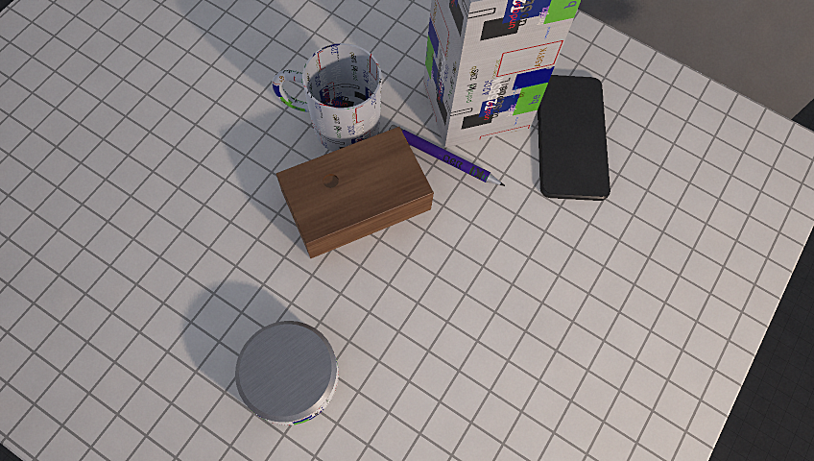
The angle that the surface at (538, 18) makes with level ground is 90 deg.
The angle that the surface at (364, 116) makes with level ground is 89 deg.
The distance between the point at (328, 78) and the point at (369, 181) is 119 mm.
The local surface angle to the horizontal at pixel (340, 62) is 89 deg.
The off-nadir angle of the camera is 22 deg.
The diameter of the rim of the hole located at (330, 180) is 15 mm.
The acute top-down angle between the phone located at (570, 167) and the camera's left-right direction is 87 deg.
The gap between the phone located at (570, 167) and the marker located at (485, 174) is 36 mm.
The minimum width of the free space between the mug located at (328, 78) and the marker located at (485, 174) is 10 mm.
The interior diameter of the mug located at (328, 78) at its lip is 68 mm.
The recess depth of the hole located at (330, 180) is 3 mm.
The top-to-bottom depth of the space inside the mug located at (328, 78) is 81 mm.
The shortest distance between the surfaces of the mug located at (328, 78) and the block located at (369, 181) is 8 mm.
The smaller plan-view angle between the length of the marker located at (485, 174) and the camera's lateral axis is 29 deg.
